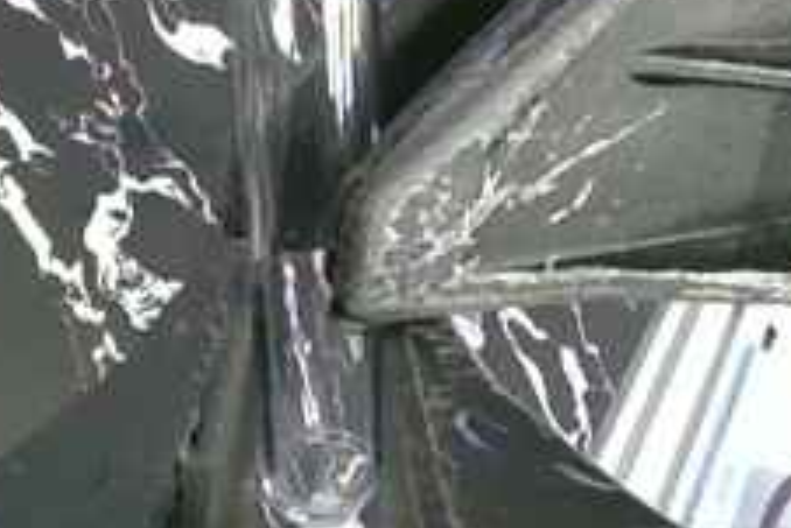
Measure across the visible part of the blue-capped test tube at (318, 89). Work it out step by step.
Actual span ≈ 1.2 cm
Edges: (236, 89), (372, 89)
Apparent span = 372 - 236 = 136 px
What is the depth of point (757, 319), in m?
0.713
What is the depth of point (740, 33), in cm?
13.8
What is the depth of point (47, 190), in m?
0.393
